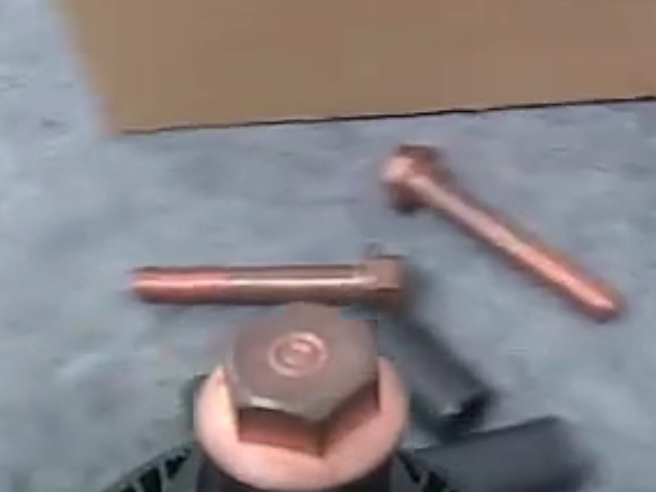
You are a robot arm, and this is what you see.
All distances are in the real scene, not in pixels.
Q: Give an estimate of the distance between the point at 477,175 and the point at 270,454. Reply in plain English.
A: roughly 20.5 cm
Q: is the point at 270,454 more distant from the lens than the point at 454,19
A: No
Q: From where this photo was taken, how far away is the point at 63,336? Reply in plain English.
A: Roughly 28.4 cm from the viewpoint.
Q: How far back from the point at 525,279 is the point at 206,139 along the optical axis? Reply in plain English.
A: Just about 4.9 cm.
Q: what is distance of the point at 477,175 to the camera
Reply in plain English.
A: Looks like 30.2 cm.
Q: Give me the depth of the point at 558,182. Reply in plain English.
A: It's about 29.7 cm away.
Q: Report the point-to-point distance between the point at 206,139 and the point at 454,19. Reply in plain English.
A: It comes to 8.8 cm.
